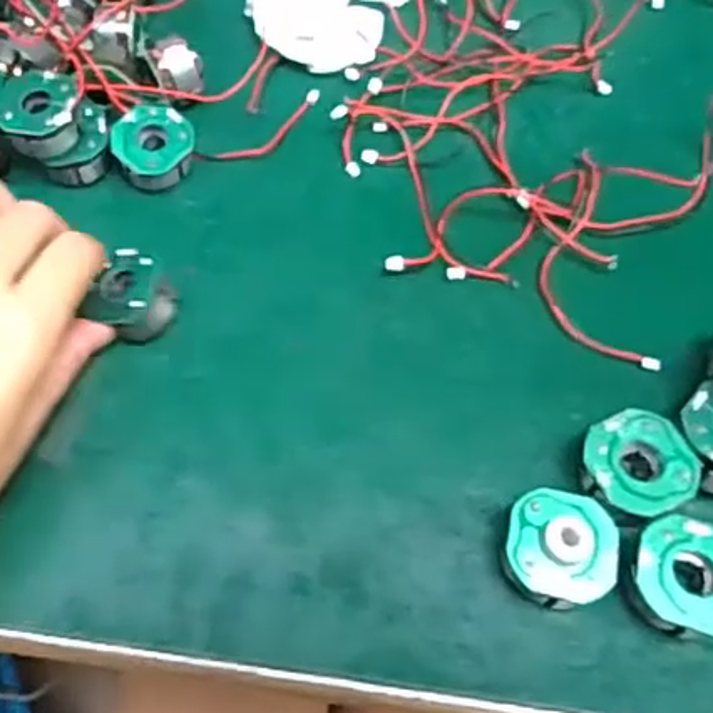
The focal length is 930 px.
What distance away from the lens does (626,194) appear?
367 mm

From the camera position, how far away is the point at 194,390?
33.2cm

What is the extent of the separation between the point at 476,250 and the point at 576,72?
9.8 centimetres

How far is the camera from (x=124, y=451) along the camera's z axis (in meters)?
0.32

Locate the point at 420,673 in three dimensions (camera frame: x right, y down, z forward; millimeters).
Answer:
(17, 92, 297)

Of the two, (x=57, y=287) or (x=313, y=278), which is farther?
(x=313, y=278)

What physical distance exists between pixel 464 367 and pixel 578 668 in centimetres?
9.8

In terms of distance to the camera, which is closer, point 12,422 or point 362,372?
point 12,422

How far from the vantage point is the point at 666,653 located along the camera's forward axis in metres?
0.30

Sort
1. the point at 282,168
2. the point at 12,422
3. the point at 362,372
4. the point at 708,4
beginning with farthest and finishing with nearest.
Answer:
the point at 708,4
the point at 282,168
the point at 362,372
the point at 12,422

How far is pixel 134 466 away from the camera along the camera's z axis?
1.058ft

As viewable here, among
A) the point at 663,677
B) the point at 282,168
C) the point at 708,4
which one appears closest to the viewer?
the point at 663,677

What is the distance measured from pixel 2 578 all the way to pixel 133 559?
0.140 ft

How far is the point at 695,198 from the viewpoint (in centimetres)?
37.1

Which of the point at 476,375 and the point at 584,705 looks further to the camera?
the point at 476,375

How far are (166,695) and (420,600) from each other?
225mm

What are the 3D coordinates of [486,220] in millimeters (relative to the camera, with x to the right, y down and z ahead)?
(49, -53, 360)

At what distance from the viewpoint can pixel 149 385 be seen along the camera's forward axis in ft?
1.09

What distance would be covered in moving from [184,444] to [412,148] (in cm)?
14.8

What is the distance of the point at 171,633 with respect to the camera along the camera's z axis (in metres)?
0.30

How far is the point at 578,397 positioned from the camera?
1.099ft

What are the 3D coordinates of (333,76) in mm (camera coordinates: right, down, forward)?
(-9, -120, 390)

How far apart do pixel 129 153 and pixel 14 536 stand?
146mm
